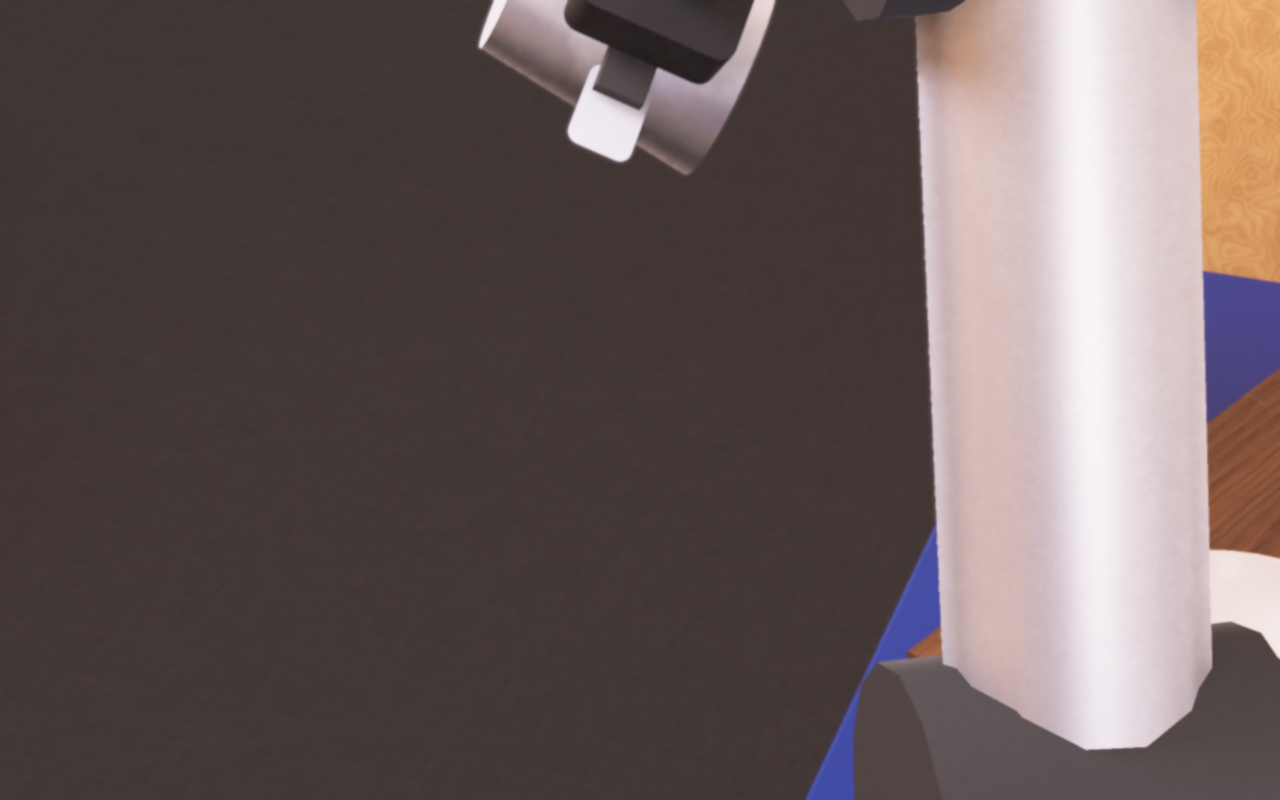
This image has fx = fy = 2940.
How much farther than the spot at column 223, row 607 is the spot at column 544, row 259 from the camera?
0.62 m

Could you estimate how far the spot at column 314, row 774 is from the camera?
2.50 m

Which sits in front relative to the camera, the spot at column 952, row 230 or the spot at column 659, row 170?
The spot at column 952, row 230

If you measured straight from the spot at column 223, row 607 to the spot at column 314, row 774 with a ruler, what would you get?
0.28 m

Distance of the spot at column 1176, row 761 from the lens?
0.64 m

